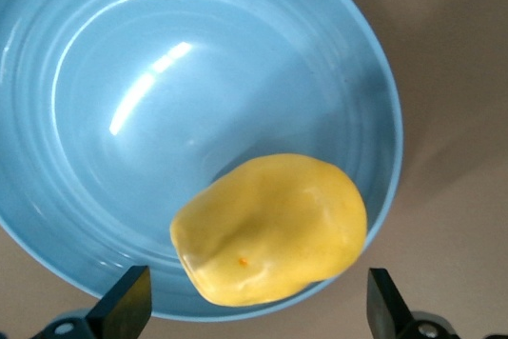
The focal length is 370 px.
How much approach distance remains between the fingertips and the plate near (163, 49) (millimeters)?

16 mm

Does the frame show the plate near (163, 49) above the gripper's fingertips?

yes

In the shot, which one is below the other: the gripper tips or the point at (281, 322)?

the point at (281, 322)

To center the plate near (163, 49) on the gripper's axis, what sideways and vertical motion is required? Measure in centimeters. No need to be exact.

left by 5 cm, up by 10 cm

